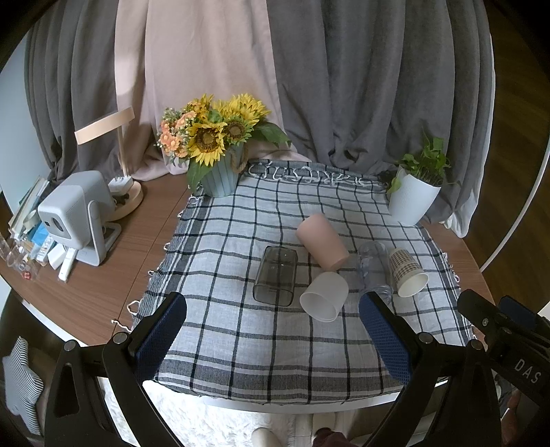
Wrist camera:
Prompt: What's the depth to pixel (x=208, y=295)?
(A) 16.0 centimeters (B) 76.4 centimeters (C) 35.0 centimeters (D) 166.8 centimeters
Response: (C) 35.0 centimeters

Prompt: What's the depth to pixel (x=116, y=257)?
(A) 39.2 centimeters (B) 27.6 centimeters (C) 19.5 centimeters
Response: (A) 39.2 centimeters

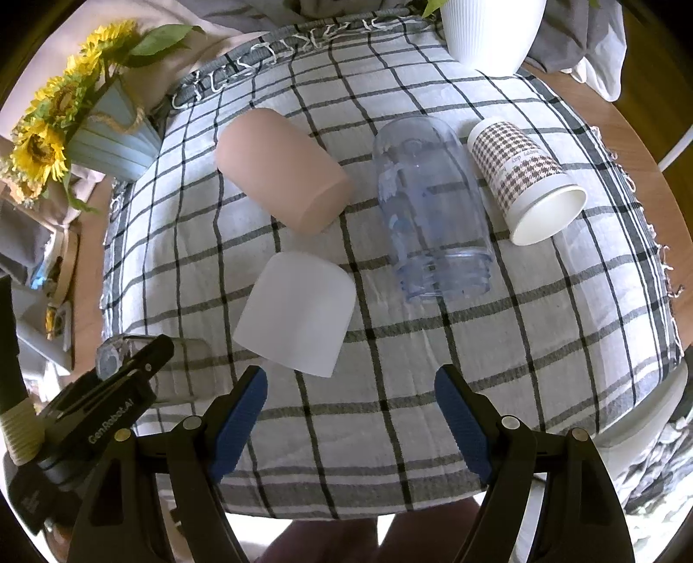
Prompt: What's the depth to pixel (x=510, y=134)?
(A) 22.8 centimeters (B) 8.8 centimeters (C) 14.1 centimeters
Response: (C) 14.1 centimeters

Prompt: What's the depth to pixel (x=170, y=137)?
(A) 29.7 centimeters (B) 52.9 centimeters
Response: (A) 29.7 centimeters

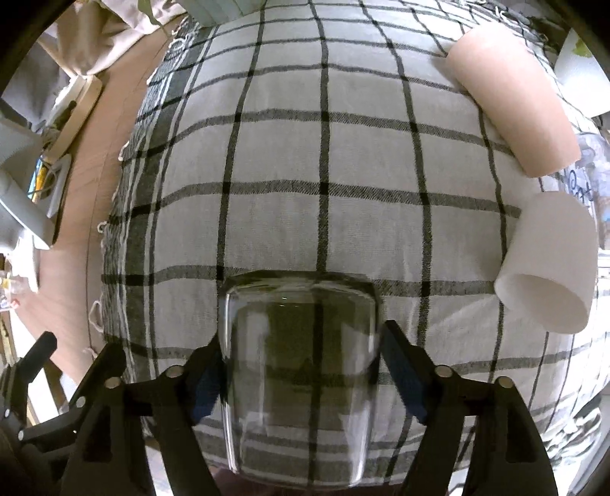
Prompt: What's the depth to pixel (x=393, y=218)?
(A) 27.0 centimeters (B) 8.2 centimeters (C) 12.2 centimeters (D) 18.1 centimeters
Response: (C) 12.2 centimeters

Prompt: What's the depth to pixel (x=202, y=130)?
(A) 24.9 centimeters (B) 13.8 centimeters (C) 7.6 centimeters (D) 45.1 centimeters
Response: (B) 13.8 centimeters

